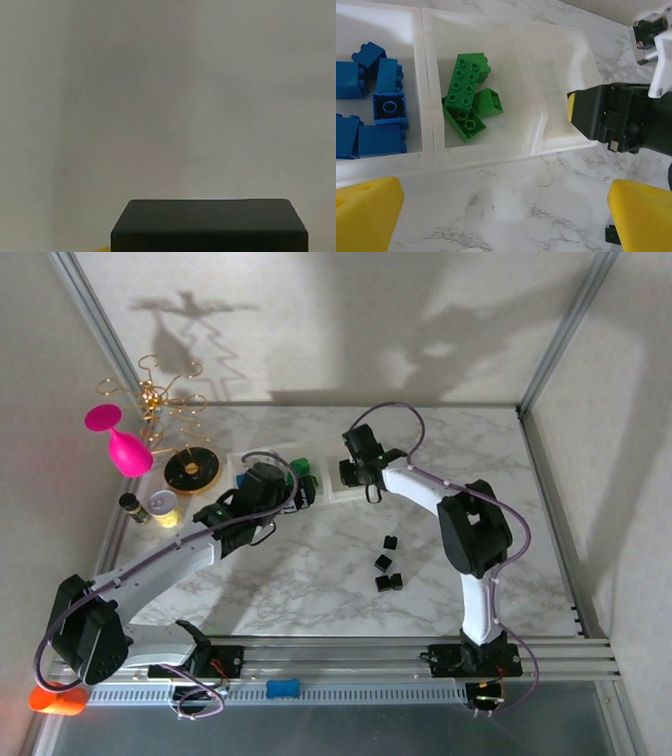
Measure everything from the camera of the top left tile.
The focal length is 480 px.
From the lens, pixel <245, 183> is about 16.1 centimetres away.
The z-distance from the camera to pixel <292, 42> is 16.3 centimetres.
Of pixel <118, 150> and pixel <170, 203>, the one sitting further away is pixel <118, 150>.
